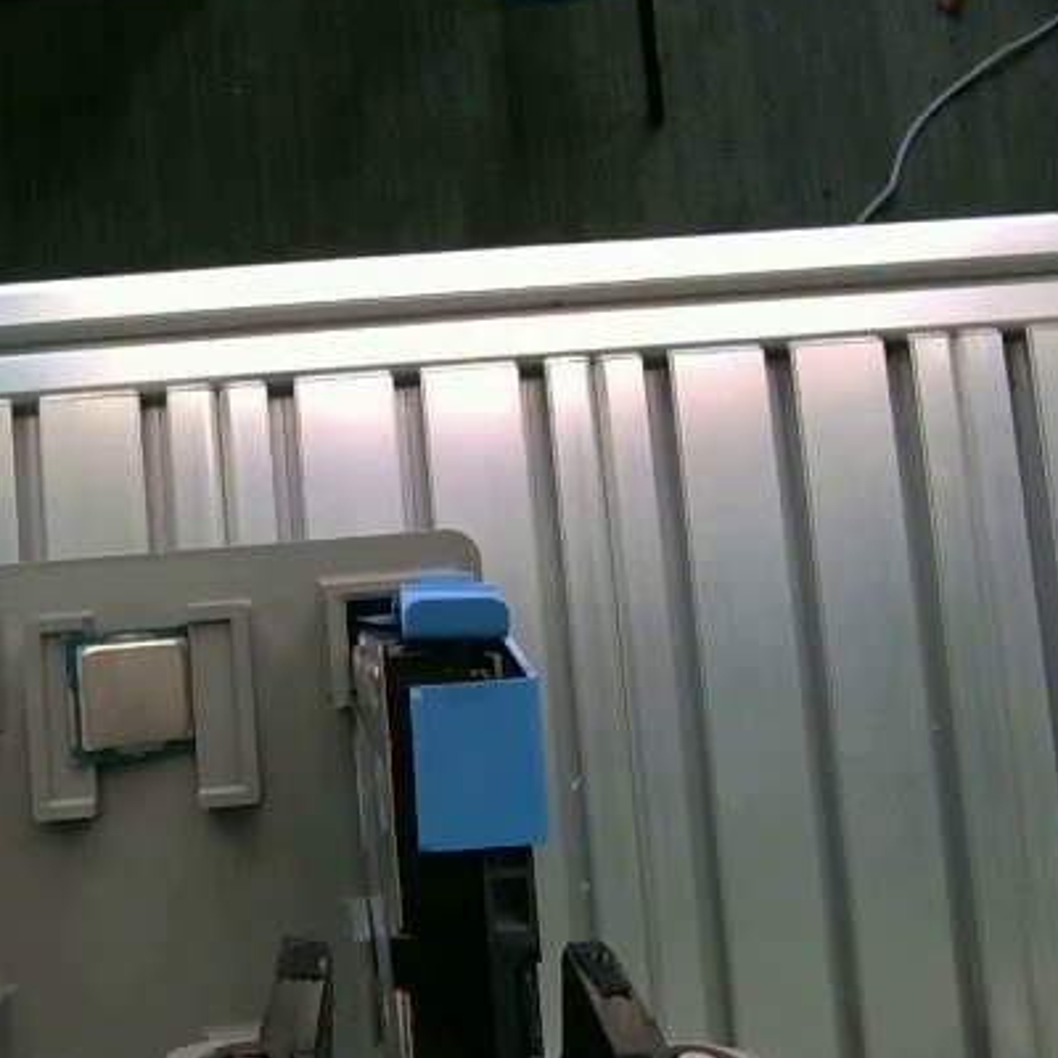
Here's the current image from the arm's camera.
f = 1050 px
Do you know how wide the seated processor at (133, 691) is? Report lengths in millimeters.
32 mm.
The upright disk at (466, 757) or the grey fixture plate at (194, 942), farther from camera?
The grey fixture plate.
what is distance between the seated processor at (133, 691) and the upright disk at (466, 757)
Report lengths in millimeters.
161 mm.
